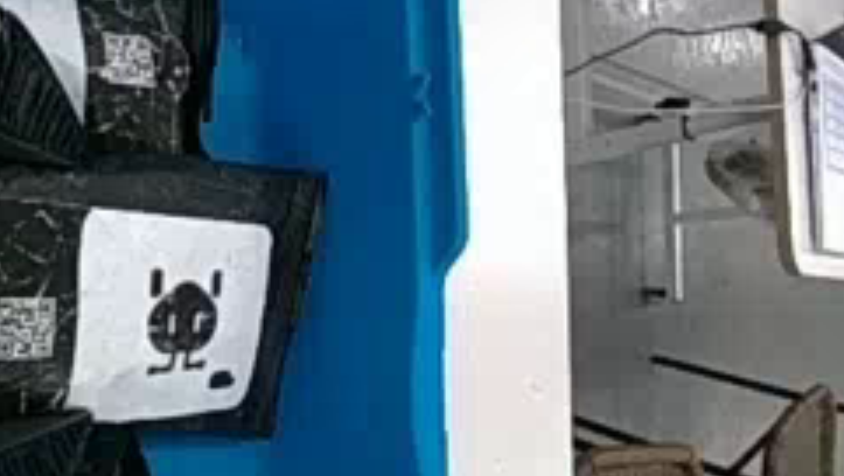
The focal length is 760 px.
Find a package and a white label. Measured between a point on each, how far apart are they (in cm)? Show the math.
Package: pixel (106, 281), depth ≈ 18.7 cm
White label: pixel (173, 271), depth ≈ 20.1 cm
Difference across the image ≈ 1.4 cm
Depth difference = 20.1 - 18.7 = 1.4 cm
Straight-line distance = √(difference across the image² + depth difference²) = √(1.4² + 1.4²) = 2.0 cm
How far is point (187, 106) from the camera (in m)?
0.222
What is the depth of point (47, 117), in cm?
16.3
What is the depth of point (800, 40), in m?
0.852
